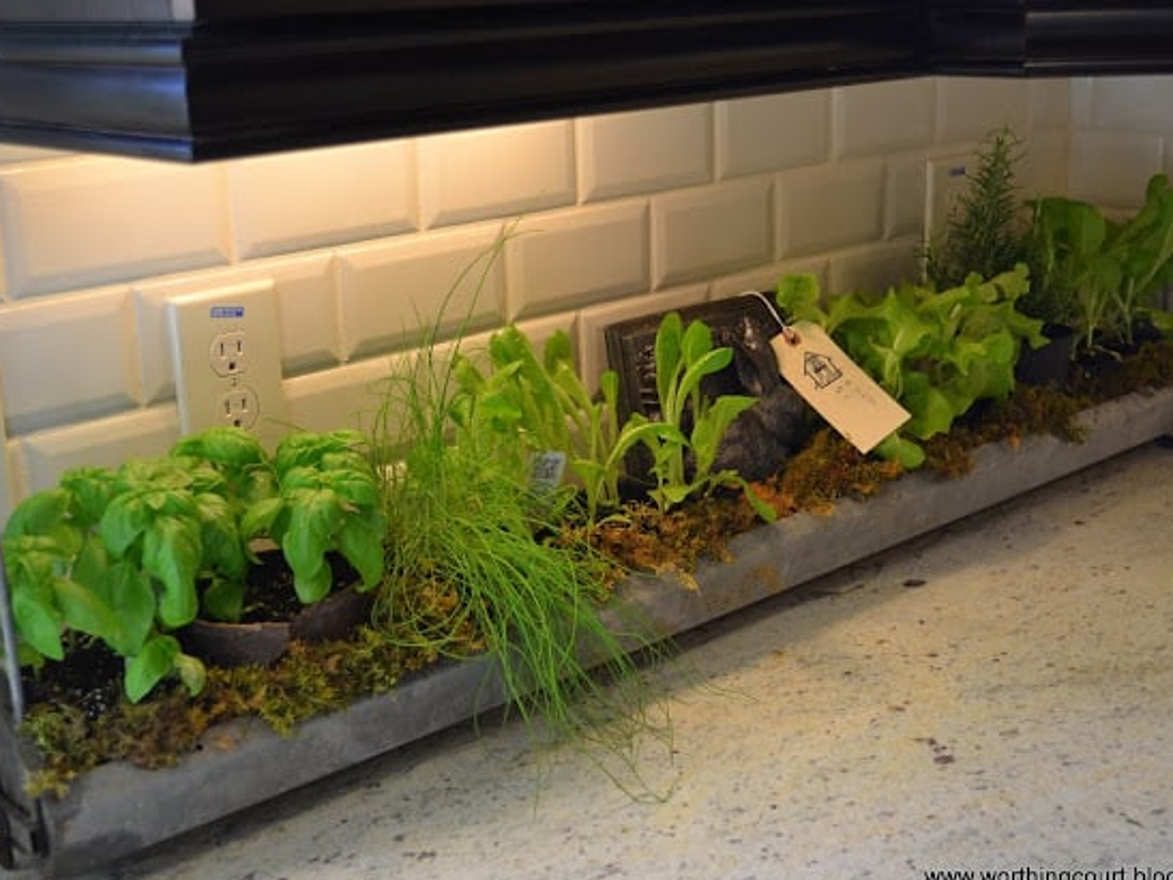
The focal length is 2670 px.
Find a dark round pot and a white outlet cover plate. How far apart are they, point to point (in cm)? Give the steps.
Dark round pot: pixel (277, 632), depth ~ 156.3 cm
White outlet cover plate: pixel (245, 374), depth ~ 172.4 cm
Gap in the image plane ~ 16.1 cm
Depth gap = 172.4 - 156.3 = 16.1 cm
Total distance = sqrt(gap in the image plane**2 + depth gap**2) = sqrt(16.1**2 + 16.1**2) = 22.8 cm
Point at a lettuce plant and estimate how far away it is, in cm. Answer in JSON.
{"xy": [925, 346], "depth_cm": 192.5}
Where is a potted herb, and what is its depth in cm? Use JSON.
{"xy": [172, 548], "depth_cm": 149.7}
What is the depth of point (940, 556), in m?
1.962
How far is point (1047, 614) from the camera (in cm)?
184.4
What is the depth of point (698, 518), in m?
1.776
